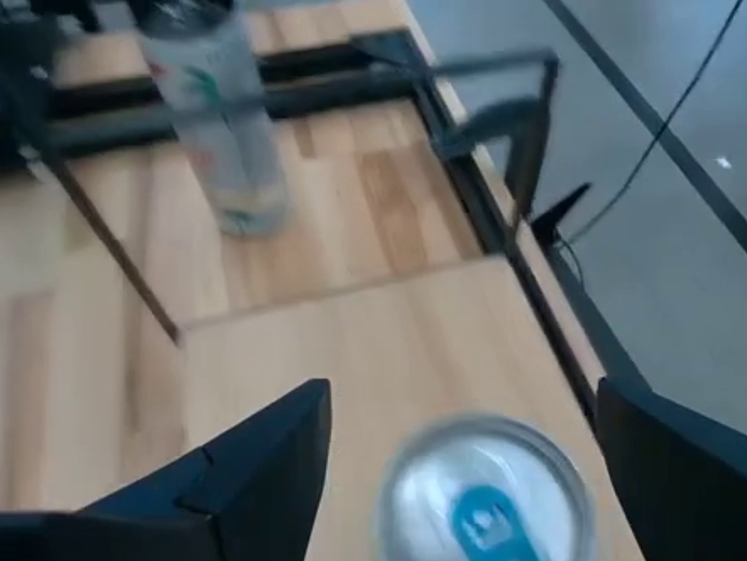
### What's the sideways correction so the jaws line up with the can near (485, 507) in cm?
0.5 cm right.

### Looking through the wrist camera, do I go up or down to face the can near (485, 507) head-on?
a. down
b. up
a

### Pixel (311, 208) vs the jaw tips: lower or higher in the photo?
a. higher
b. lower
a

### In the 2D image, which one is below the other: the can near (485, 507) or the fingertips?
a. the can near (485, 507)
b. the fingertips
a

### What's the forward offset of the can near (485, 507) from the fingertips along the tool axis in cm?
0.7 cm.

